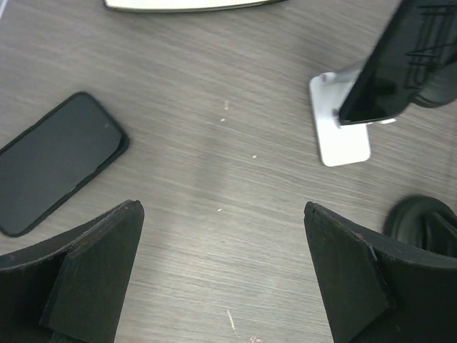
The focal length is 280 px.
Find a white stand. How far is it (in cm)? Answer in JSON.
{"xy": [343, 144], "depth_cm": 34.1}
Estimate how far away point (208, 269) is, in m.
0.312
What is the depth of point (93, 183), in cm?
29.1
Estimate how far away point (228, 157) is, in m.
0.319
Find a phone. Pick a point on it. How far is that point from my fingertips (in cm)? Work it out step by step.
Where the fingertips would meet: at (222, 207), depth ≈ 14.9 cm
Phone: at (61, 153), depth ≈ 27.6 cm
Forward = object depth − fingertip depth = 27.6 − 14.9 = 12.7 cm
Right of the fingertips ≈ -16.3 cm
Down from the fingertips ≈ -3.8 cm
Straight-line distance = √(forward² + right² + down²) = √(12.7² + (-16.3)² + (-3.8)²) = 21.0 cm
